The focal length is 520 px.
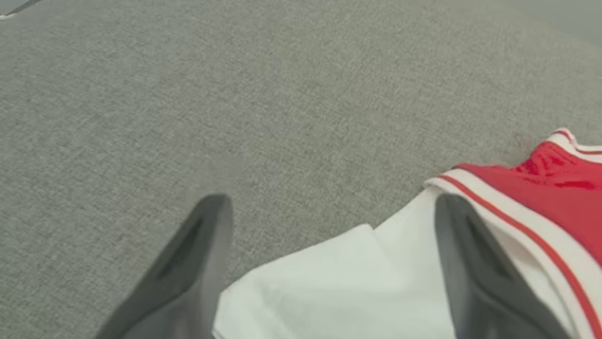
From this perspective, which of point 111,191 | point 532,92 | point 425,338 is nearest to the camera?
point 425,338

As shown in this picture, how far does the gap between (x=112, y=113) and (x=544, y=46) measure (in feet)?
0.945

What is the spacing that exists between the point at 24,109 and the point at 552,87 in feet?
0.962

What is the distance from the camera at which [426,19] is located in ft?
1.136

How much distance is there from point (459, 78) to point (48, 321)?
0.243 meters

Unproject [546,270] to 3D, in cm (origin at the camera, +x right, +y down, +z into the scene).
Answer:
(7.9, 3.3, 16.3)

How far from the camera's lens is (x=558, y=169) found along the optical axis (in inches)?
9.44

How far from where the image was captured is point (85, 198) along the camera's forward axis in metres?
0.204

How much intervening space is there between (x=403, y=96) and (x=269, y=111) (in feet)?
0.250

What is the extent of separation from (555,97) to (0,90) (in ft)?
0.982

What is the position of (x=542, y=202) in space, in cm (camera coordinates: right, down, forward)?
(9.1, 1.2, 19.2)

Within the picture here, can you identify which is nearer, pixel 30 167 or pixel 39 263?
pixel 39 263

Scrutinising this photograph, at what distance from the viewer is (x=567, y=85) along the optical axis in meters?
0.323

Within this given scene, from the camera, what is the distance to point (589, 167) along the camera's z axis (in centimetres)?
24.3

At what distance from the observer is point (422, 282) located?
18.2cm

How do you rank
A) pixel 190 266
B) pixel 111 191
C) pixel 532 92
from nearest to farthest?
pixel 190 266
pixel 111 191
pixel 532 92

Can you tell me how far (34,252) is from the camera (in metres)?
0.185

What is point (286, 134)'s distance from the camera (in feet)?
0.797

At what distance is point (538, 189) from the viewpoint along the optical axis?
0.676 feet

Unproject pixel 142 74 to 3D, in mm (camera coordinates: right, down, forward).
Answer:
(-78, -47, 258)

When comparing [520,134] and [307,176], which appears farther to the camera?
[520,134]

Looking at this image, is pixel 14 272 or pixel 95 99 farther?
pixel 95 99

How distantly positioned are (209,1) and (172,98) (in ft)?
0.320
